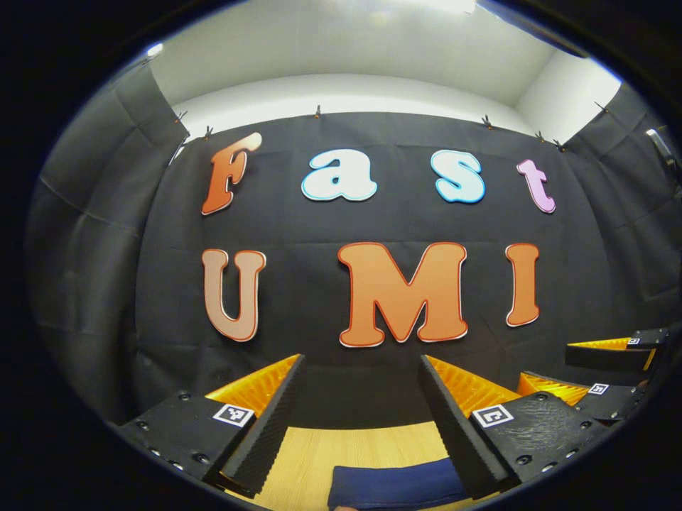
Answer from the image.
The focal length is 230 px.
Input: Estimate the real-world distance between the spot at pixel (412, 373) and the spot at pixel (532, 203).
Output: Estimated: 81.0 cm.
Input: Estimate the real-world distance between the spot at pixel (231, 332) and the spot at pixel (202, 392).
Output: Estimated: 36.4 cm.
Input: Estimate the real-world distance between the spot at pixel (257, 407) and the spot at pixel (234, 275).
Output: Estimated: 59.9 cm.
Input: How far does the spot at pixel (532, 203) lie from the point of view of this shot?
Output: Around 61.0 cm.
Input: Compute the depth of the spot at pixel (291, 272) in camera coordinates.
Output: Estimated at 60.0 cm.
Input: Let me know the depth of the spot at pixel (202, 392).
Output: It's about 57.2 cm away.
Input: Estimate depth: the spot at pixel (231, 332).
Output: 58.6 cm, roughly.
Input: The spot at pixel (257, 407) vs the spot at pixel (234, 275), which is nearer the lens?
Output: The spot at pixel (257, 407) sits closer.
